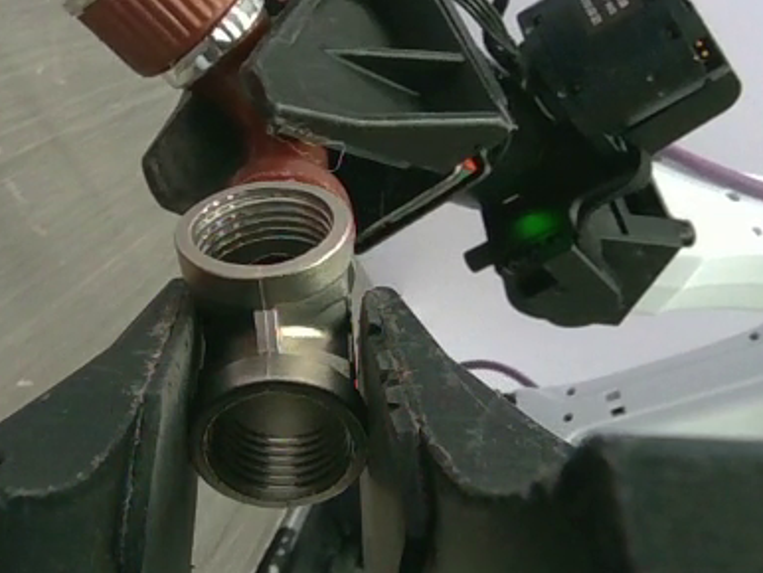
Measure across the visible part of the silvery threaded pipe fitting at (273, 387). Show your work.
Physical size ~ 5.0 cm
Endpoints: (261, 182), (280, 503)
Size in the image = sqrt((280 - 261)**2 + (503 - 182)**2) = 322 px
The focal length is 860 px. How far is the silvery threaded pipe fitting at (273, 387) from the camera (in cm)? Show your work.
Depth = focal length * physical size / size in the image = 860 * 5.0 / 322 = 13.4 cm
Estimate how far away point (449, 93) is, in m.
0.219
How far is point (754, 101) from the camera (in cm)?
71.5
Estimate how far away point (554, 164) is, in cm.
32.5
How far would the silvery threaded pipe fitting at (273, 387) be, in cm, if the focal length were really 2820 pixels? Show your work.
Depth = focal length * physical size / size in the image = 2820 * 5.0 / 322 = 43.8 cm
